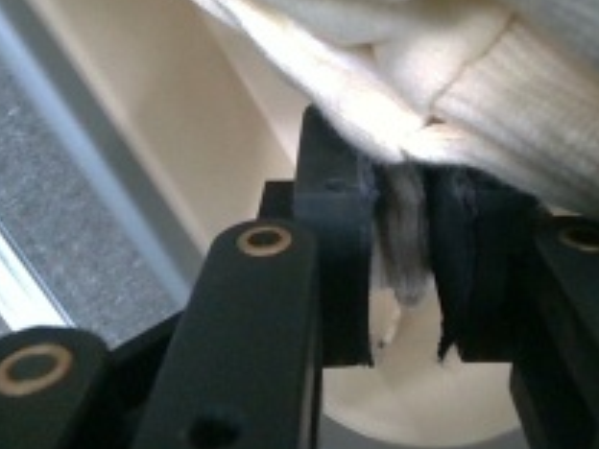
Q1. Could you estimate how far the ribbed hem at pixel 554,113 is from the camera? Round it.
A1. About 7 cm

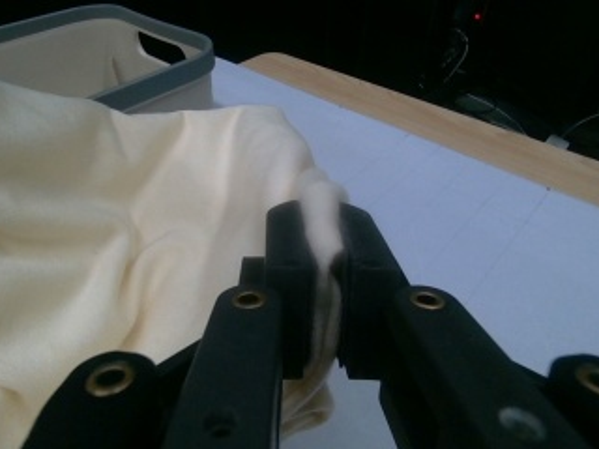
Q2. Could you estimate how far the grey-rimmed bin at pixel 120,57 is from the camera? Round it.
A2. About 40 cm

